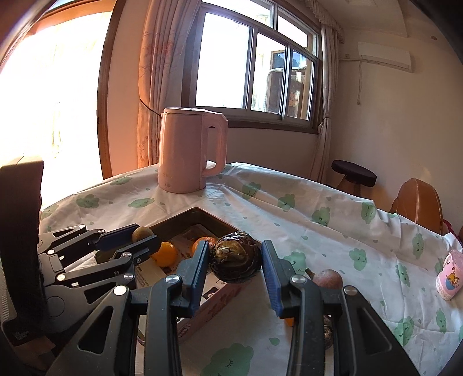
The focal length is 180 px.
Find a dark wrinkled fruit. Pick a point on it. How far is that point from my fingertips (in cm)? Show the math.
Where the fingertips would meet: at (234, 248), depth ≈ 12.9 cm
Dark wrinkled fruit: at (236, 256), depth ≈ 10.7 cm
Forward = object depth − fingertip depth = 10.7 − 12.9 = -2.2 cm
Right of the fingertips ≈ 0.1 cm
Down from the fingertips ≈ -0.1 cm
Straight-line distance = √(forward² + right² + down²) = √((-2.2)² + 0.1² + (-0.1)²) = 2.2 cm
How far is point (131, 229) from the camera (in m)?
0.164
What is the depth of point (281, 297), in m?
0.070
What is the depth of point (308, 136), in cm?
196.3
